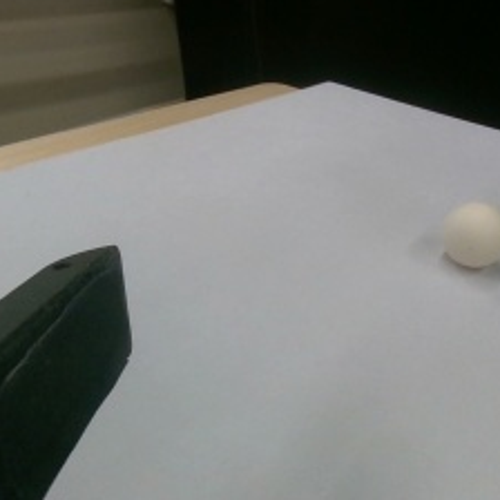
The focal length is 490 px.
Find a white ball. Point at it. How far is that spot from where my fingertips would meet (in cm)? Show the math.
Where the fingertips would meet: at (351, 264), depth: about 11.4 cm
White ball: at (476, 231), depth: about 28.4 cm
Ahead = object depth - fingertip depth = 28.4 - 11.4 = 17.0 cm
Right of the fingertips: about 8.8 cm
Down from the fingertips: about -0.8 cm
Distance = sqrt(ahead^2 + right^2 + down^2) = sqrt(17.0^2 + 8.8^2 + (-0.8)^2) = 19.2 cm
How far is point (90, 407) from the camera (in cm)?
7.2
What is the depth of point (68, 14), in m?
1.431
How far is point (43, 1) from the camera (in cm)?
136.7
